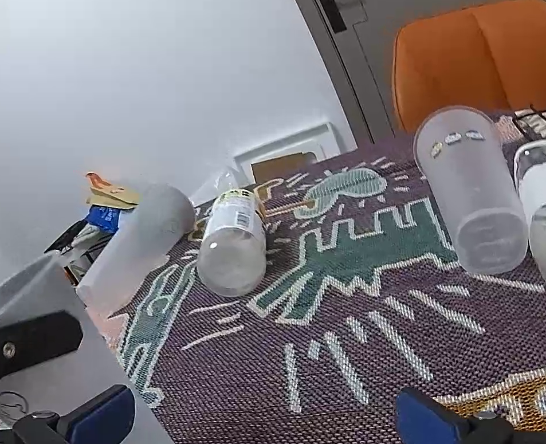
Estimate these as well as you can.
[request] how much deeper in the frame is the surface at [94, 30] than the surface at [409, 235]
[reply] ~1362mm
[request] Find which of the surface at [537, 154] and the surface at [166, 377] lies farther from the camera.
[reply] The surface at [166, 377]
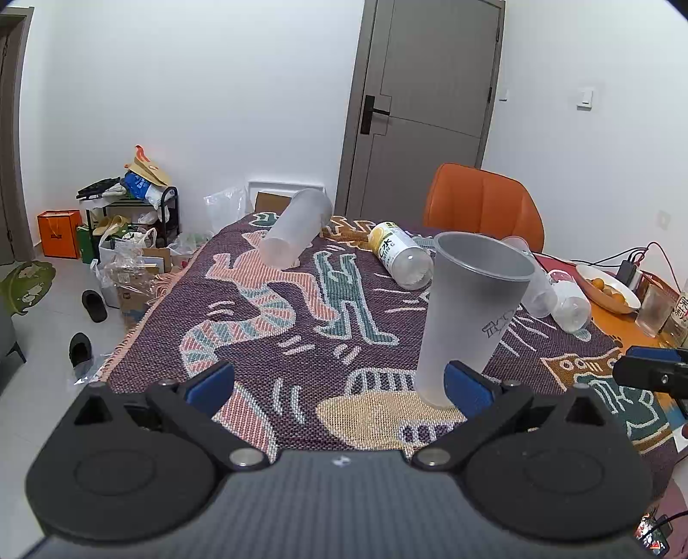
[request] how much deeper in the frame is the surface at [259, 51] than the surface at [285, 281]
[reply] ~949mm
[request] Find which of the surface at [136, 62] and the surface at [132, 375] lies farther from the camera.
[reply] The surface at [136, 62]
